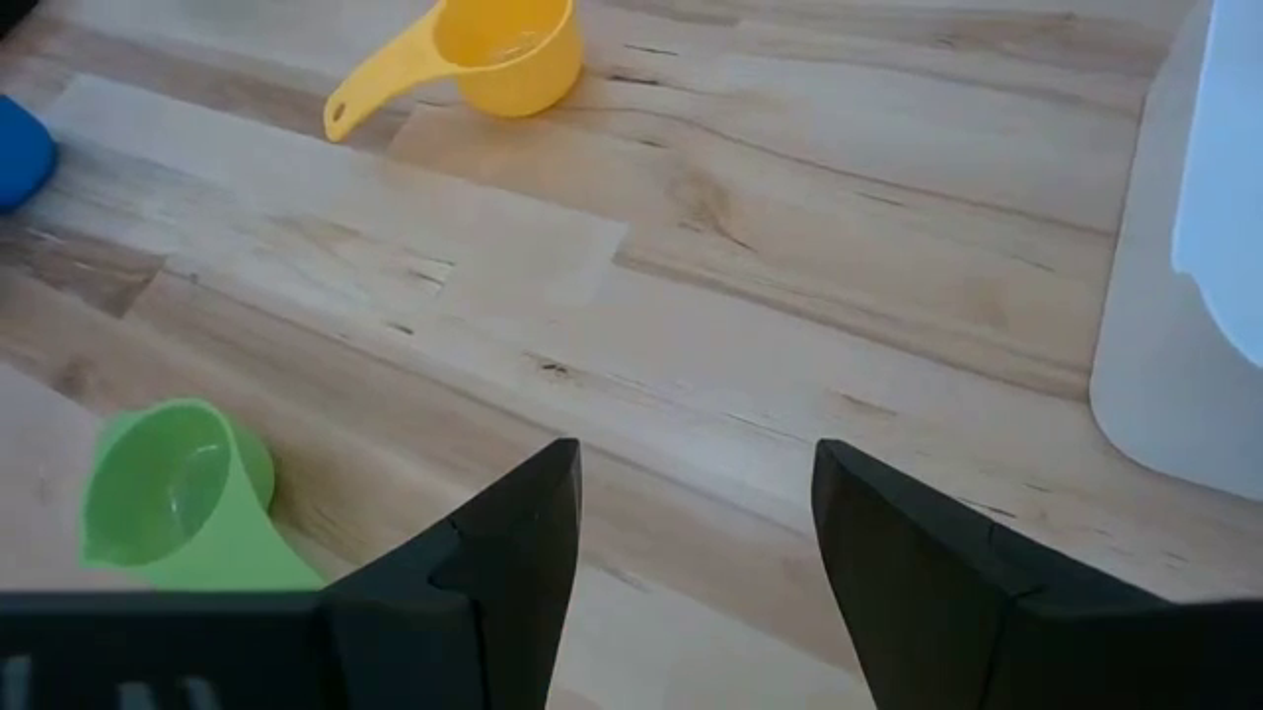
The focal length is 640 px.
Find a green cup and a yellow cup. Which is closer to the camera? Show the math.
Green cup: pixel (172, 490), depth ≈ 26.7 cm
Yellow cup: pixel (498, 42), depth ≈ 32.7 cm
Depths: 26.7 < 32.7
Answer: green cup
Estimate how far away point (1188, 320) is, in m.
0.153
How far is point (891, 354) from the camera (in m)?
0.239
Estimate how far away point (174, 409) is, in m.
0.256
